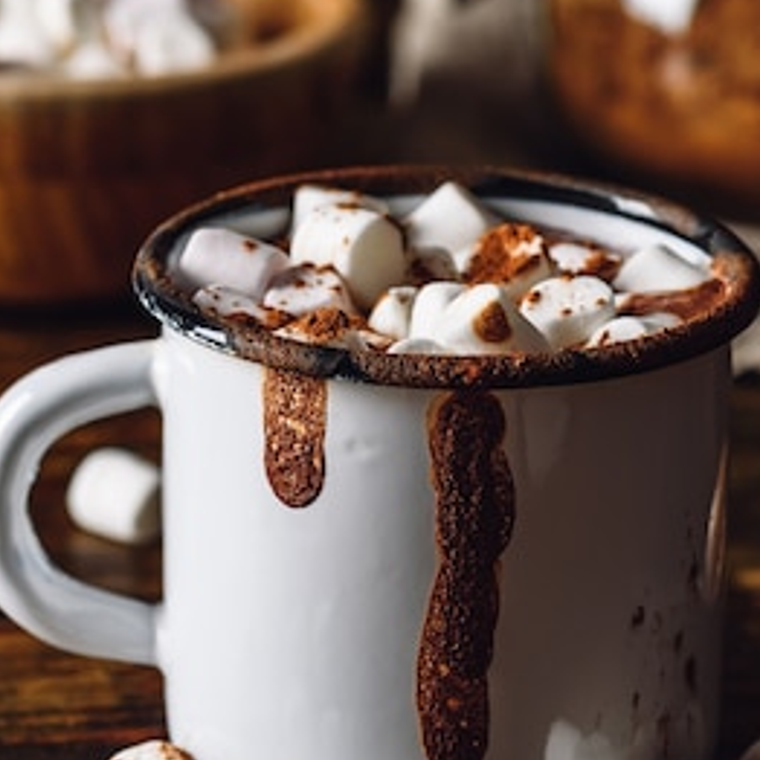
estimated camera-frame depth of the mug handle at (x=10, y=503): 54.7cm
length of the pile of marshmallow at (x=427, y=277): 7.4cm
